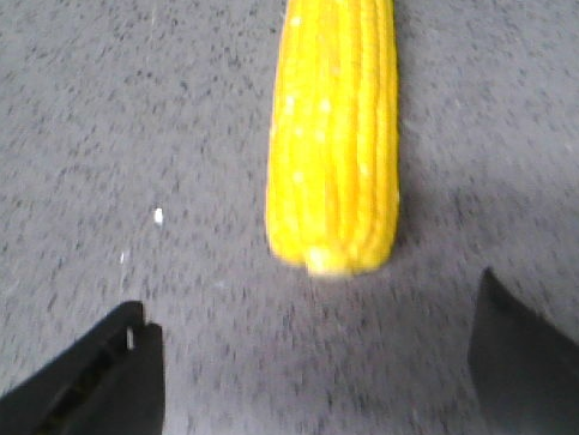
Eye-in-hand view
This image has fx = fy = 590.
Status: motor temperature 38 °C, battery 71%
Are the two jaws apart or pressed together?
Apart
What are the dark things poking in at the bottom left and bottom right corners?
Gripper fingers
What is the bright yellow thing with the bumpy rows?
An ear of corn
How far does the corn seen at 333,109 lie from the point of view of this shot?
22 centimeters.
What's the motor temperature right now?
38 °C
